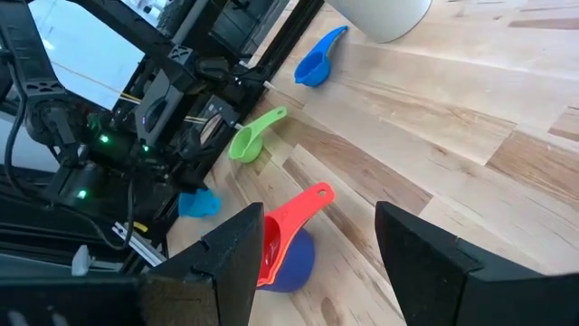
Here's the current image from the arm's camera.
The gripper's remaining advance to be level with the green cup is forty-one centimetres.
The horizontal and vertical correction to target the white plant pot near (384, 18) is ten centimetres to the right and ten centimetres up.
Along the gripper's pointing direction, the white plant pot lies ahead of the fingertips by thirty-two centimetres.
